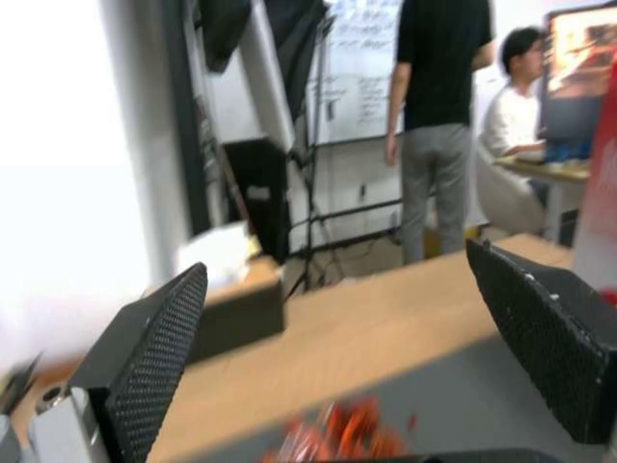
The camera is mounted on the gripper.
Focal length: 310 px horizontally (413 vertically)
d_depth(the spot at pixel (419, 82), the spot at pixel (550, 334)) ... 1285 mm.
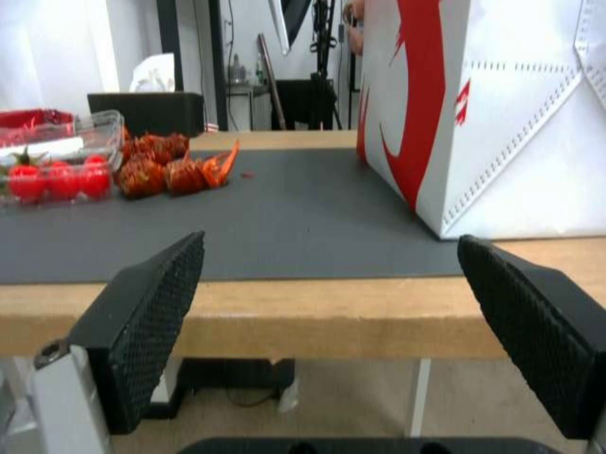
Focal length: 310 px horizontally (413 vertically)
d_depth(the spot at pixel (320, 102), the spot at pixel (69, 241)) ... 1934 mm.
